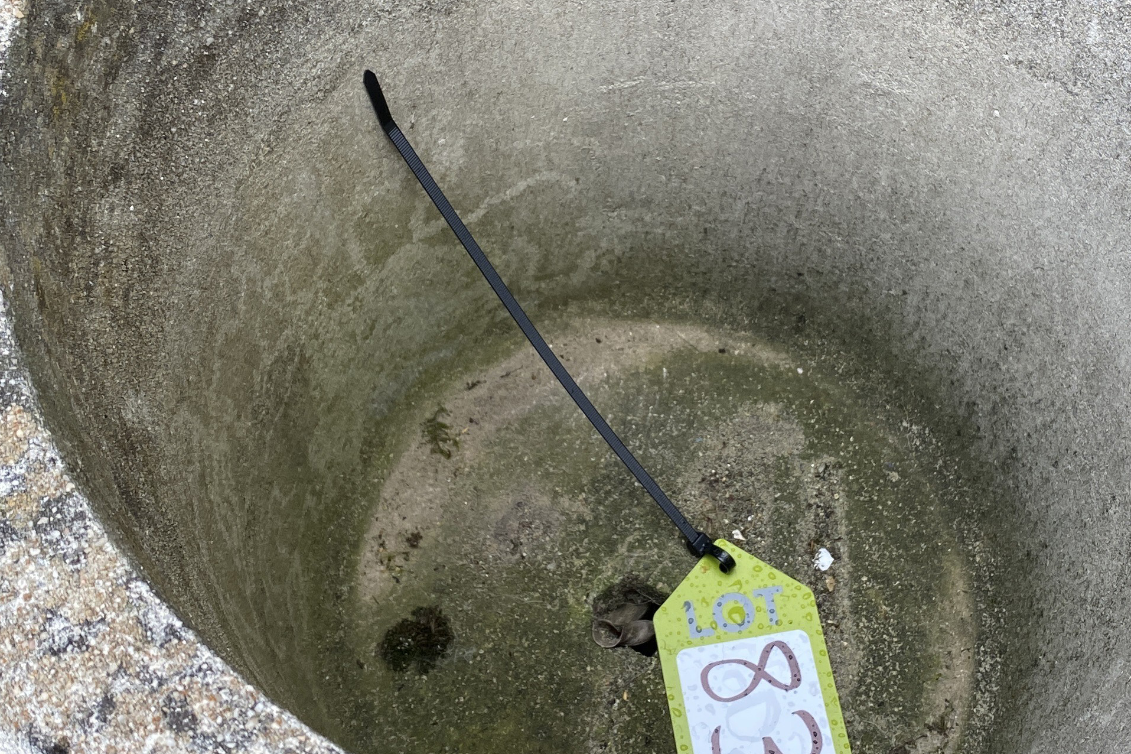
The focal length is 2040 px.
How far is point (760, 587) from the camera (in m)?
0.57
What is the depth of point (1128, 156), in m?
0.50
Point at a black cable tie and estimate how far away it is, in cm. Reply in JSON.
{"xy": [537, 338], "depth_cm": 53.4}
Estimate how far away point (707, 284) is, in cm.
61.1
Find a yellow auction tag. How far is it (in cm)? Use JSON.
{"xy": [754, 714], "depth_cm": 55.2}
